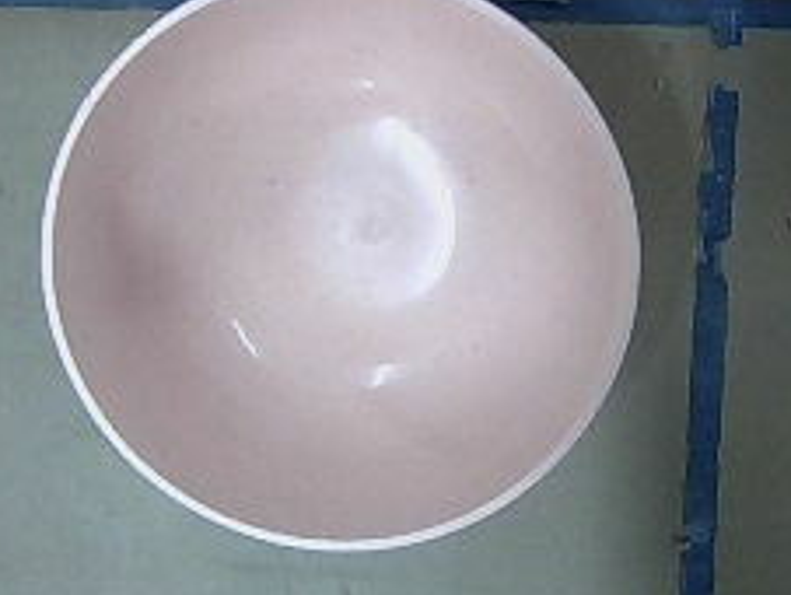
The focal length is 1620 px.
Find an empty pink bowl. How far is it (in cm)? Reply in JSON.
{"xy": [341, 260], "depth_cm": 46.8}
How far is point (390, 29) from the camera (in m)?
0.430
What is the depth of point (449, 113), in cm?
45.6
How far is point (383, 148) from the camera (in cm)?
46.4
